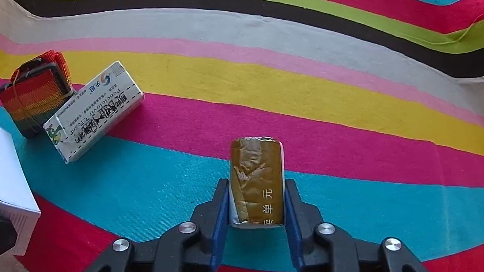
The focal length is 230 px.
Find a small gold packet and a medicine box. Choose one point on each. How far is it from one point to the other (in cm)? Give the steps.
Small gold packet: at (257, 180), depth ≈ 10.7 cm
Medicine box: at (94, 115), depth ≈ 12.0 cm
Offset across the image ≈ 11.1 cm
Depth offset = 12.0 − 10.7 = 1.3 cm
Straight-line distance = √(offset across the image² + depth offset²) = √(11.1² + 1.3²) = 11.2 cm
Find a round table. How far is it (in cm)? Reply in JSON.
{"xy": [295, 38], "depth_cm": 21.5}
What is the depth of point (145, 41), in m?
0.196
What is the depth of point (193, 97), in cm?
16.5
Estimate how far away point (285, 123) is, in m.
0.161
